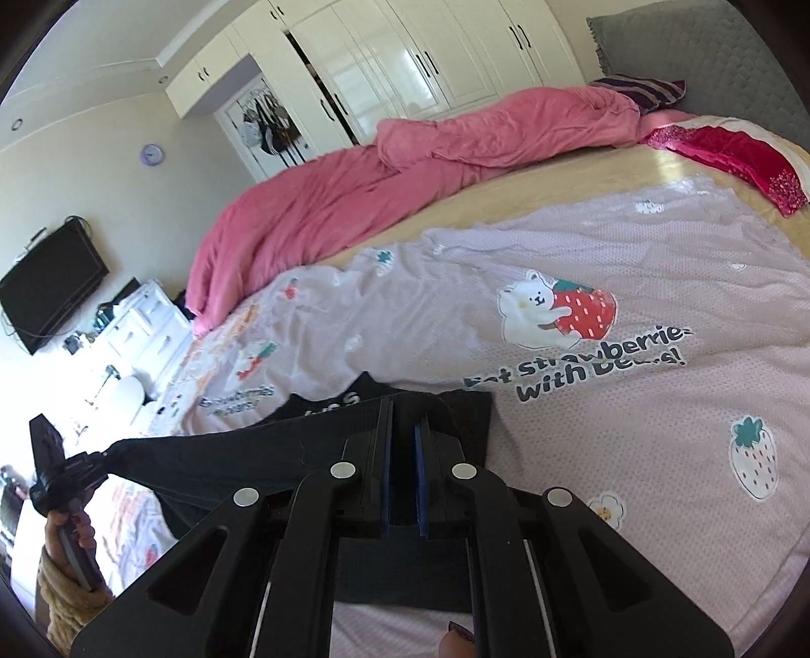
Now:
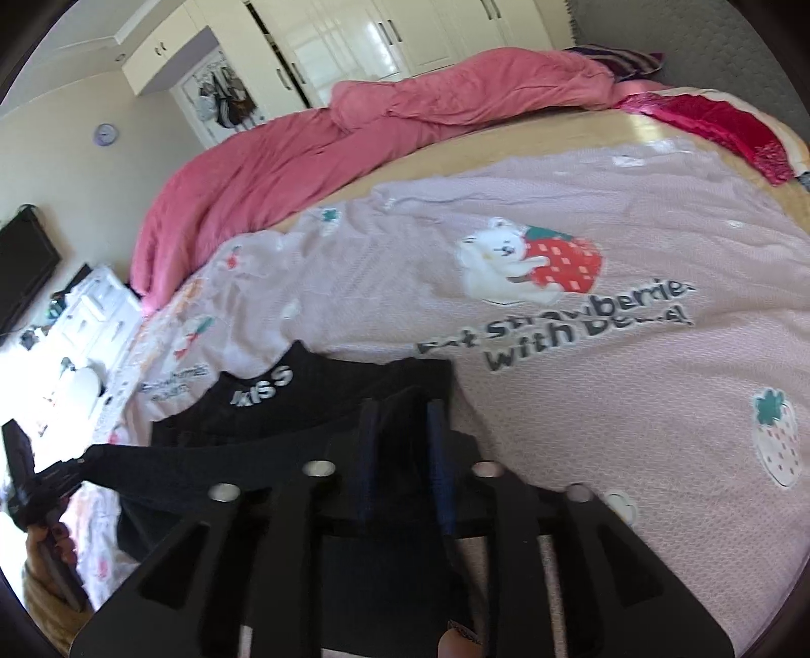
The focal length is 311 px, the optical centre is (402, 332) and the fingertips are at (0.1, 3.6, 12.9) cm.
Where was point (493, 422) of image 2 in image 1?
[520, 439]
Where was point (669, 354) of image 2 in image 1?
[660, 388]
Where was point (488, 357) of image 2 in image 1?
[520, 390]
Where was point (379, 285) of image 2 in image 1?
[432, 327]
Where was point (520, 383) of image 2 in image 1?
[543, 411]
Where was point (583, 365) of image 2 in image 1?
[591, 397]
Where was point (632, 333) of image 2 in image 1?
[631, 373]
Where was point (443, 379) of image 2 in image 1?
[485, 407]
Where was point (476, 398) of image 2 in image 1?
[509, 421]
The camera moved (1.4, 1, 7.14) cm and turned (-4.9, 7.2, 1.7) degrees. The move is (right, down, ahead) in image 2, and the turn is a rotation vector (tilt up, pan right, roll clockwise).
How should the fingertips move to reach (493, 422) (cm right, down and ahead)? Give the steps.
Match in image 1: (520, 439)
Lens distortion: too large to triangulate
Depth by eye ≈ 19.5 cm
Right of the camera ≈ 6.1 cm
Down from the camera ≈ 6.0 cm
From the fingertips = (right, down, depth) - fingertips = (6.1, 6.0, 19.5) - (0.1, 3.6, 12.9) = (6.0, 2.4, 6.6) cm
Would closing now pinch that exact spot? no
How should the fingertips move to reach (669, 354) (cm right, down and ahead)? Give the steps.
Match in image 1: (660, 388)
Lens distortion: too large to triangulate
Depth by eye ≈ 15.8 cm
Right of the camera ≈ 18.8 cm
Down from the camera ≈ 1.5 cm
From the fingertips = (right, down, depth) - fingertips = (18.8, 1.5, 15.8) - (0.1, 3.6, 12.9) = (18.7, -2.1, 2.9) cm
Would closing now pinch that exact spot? no
